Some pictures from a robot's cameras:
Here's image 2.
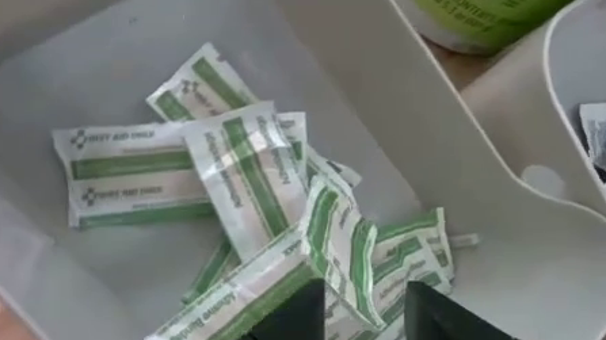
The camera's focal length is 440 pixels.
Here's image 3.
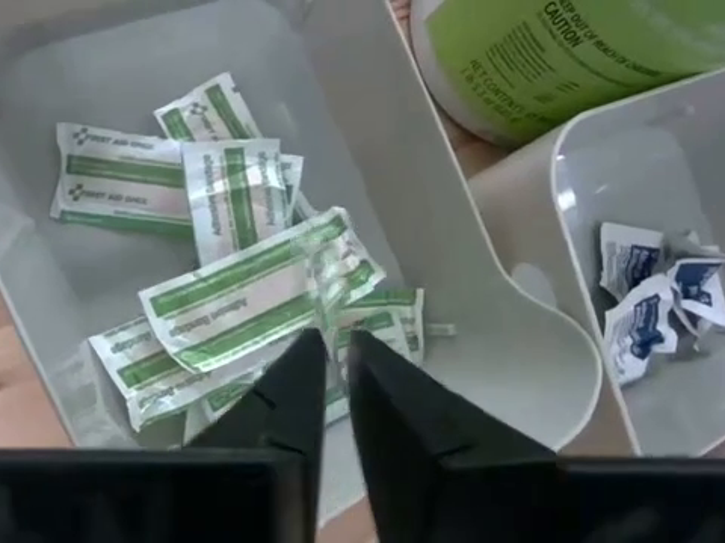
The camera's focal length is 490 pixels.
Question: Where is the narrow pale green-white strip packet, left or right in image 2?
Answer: left

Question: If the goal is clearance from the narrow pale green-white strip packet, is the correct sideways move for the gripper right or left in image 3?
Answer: right

